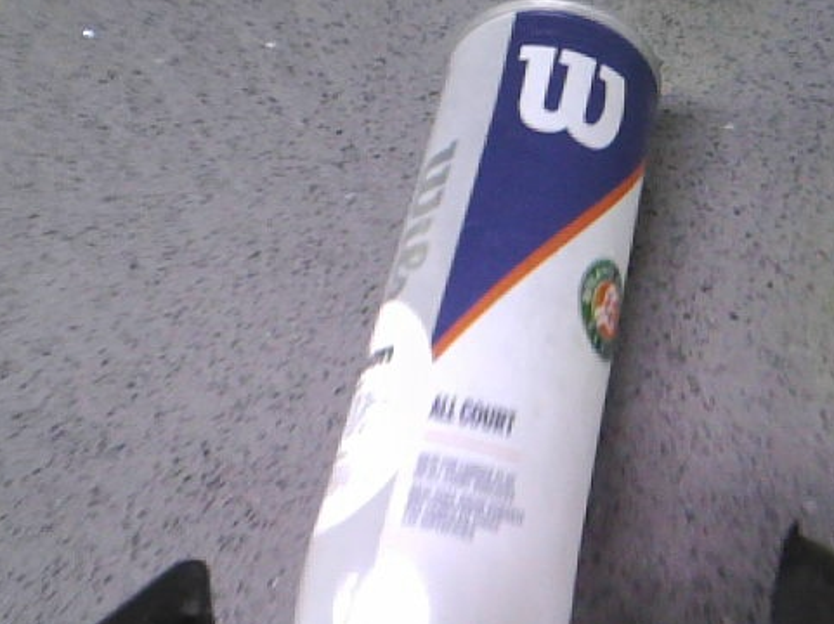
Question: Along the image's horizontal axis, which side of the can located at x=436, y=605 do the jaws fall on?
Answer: right

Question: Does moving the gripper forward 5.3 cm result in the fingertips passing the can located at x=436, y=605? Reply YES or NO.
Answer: NO

